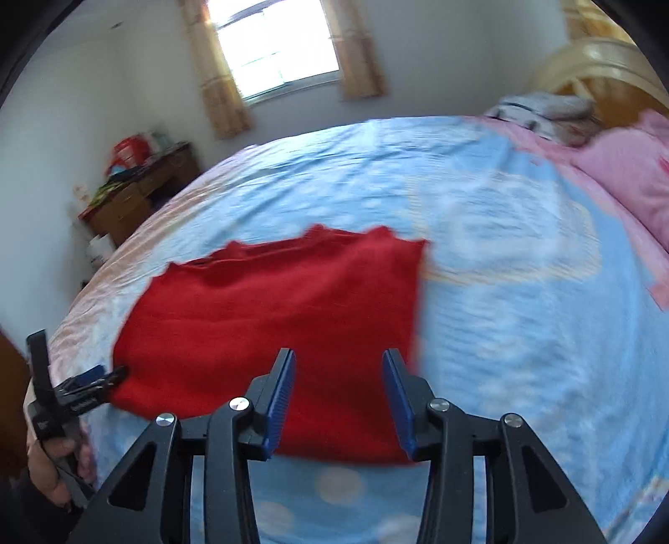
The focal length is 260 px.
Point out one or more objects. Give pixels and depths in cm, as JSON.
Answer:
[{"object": "sweater", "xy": [271, 301], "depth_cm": 25.7}]

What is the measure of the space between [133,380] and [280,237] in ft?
0.96

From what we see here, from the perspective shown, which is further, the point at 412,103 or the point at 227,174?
the point at 412,103

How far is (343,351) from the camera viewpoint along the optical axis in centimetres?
18.7

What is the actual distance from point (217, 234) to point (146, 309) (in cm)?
20.6

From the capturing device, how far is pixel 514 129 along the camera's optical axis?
26.12 inches

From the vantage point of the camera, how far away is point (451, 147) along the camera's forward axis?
0.56 metres

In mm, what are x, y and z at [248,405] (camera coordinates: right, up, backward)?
(-28, -37, -73)

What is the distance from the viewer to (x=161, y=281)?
32.9cm

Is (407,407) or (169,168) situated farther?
(169,168)

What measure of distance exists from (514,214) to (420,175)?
0.679ft

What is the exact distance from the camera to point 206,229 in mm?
492

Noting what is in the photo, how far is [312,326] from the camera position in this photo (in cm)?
21.3

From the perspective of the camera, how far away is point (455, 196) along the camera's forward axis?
1.187 ft

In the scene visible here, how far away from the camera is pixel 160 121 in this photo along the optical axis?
1.74 metres

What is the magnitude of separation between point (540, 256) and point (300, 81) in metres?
2.20

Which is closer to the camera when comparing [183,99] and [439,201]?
[439,201]

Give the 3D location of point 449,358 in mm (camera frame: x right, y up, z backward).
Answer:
(90, -56, -187)
